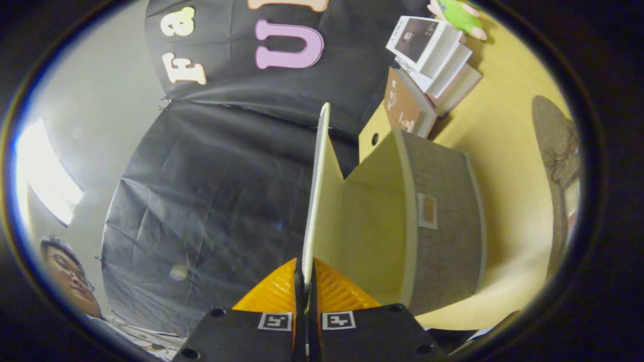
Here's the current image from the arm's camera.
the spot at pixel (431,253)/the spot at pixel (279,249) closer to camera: the spot at pixel (431,253)
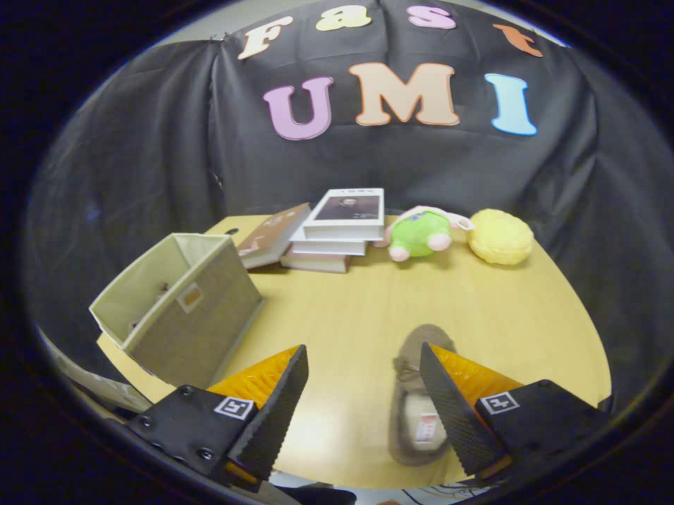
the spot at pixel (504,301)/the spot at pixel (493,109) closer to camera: the spot at pixel (504,301)
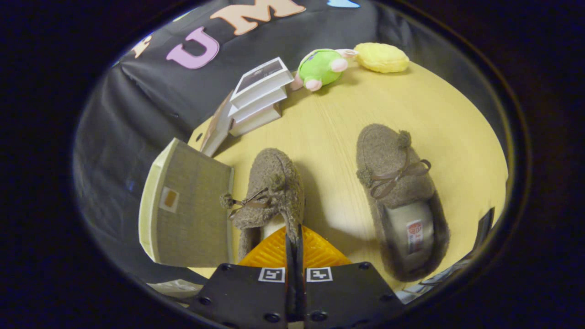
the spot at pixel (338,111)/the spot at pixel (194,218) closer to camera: the spot at pixel (194,218)
